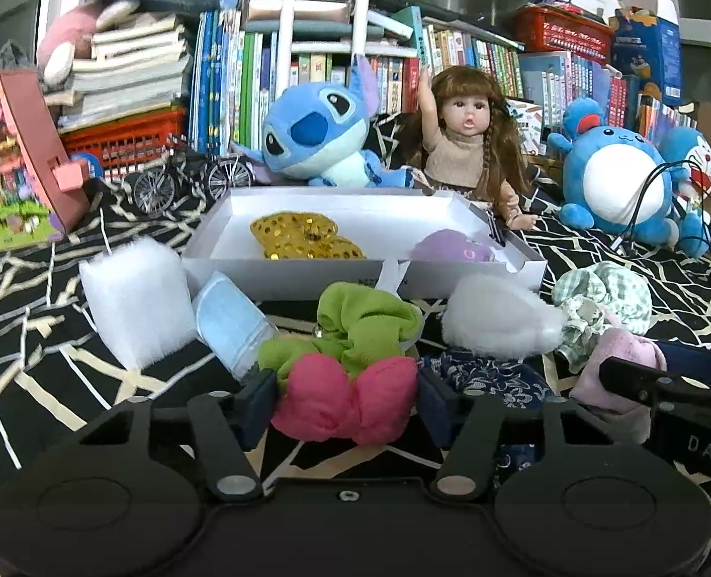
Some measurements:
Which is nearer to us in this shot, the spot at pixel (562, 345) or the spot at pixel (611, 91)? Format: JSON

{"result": "spot at pixel (562, 345)"}

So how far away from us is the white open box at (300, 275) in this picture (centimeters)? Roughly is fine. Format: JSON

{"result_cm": 27}

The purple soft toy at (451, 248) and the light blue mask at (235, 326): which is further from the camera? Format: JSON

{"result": "purple soft toy"}

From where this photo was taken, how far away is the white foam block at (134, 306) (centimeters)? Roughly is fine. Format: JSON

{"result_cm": 19}

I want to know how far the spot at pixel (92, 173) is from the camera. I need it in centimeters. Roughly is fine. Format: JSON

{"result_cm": 46}

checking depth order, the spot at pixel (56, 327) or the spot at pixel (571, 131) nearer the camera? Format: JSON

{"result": "spot at pixel (56, 327)"}

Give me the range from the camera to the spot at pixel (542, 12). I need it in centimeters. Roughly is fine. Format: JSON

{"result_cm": 52}

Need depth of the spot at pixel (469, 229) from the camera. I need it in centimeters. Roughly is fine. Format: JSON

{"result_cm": 43}

